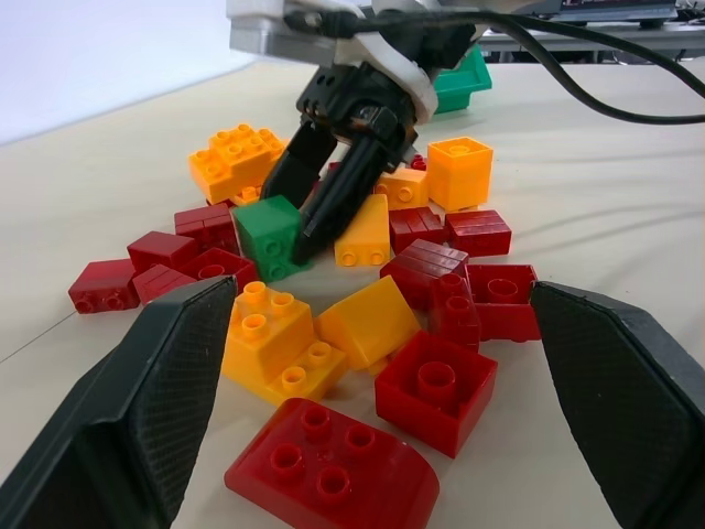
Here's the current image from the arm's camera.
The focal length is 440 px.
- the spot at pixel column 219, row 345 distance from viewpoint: 9.4 cm
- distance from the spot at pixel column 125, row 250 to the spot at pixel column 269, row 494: 20.9 cm
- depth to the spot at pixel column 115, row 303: 20.9 cm
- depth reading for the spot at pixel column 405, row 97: 19.7 cm
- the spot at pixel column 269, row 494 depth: 10.8 cm
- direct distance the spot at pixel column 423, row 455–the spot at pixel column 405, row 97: 15.0 cm
